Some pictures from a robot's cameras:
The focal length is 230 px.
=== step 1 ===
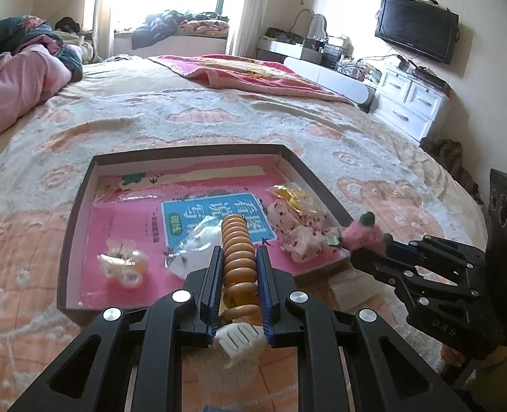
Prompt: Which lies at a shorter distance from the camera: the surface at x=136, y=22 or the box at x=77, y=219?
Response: The box at x=77, y=219 is nearer the lens.

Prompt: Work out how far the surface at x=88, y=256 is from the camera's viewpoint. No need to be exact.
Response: The camera is 7 inches from the surface at x=88, y=256.

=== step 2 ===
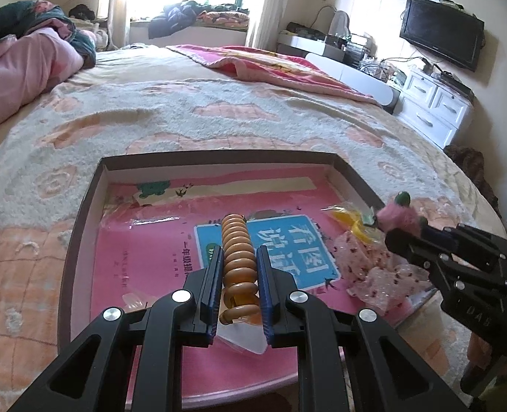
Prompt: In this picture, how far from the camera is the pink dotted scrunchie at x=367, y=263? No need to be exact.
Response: It's about 7 inches away.

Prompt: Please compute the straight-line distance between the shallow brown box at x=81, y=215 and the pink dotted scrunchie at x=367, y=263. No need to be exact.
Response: Around 10 inches, point to point.

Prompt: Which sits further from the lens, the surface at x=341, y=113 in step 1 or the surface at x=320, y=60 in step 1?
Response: Looks like the surface at x=320, y=60 in step 1.

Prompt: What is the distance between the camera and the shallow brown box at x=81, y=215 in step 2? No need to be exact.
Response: Its depth is about 6 inches.

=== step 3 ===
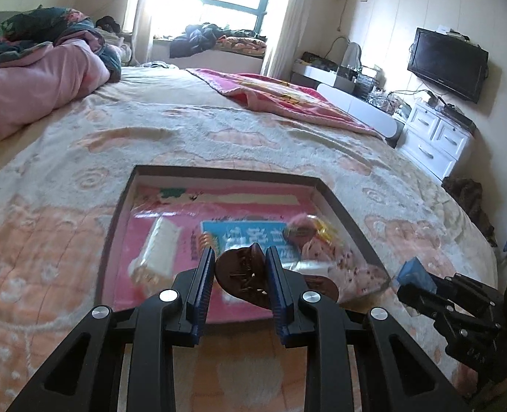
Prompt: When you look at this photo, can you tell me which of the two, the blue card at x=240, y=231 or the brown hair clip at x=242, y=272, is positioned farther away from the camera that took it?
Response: the blue card

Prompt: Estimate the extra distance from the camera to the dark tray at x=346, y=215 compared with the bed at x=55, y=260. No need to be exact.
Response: by 6 inches

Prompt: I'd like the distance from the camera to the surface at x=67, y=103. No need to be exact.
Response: The surface at x=67, y=103 sits about 20 inches away.

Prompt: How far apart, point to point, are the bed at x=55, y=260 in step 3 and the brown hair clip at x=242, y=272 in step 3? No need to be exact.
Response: Best guess: 9 inches.

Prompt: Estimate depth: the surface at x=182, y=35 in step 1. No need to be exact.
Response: That's 79 inches.

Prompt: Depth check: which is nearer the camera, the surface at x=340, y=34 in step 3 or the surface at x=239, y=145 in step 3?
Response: That would be the surface at x=239, y=145 in step 3.

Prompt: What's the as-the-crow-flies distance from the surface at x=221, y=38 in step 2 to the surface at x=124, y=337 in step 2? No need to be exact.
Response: My estimate is 114 inches.

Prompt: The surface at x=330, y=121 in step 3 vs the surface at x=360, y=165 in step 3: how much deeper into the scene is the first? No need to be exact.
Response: Depth difference is 11 inches.

